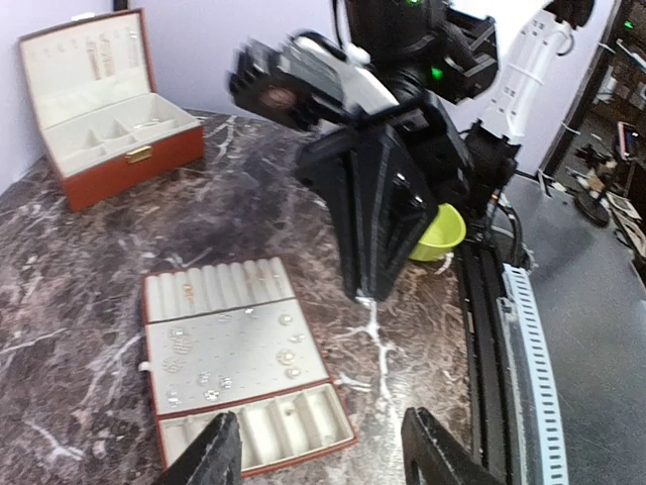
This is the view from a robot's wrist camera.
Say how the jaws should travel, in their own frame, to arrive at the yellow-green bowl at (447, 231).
175 mm to the right; 79 mm down; 352 mm forward.

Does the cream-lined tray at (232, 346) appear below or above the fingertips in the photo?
Above.

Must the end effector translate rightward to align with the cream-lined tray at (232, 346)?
No.

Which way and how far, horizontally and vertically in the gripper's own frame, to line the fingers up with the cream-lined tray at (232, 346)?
76 mm to the left; 114 mm down.

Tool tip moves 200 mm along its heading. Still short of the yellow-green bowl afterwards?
Yes.

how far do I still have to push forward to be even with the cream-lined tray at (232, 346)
Roughly 168 mm.

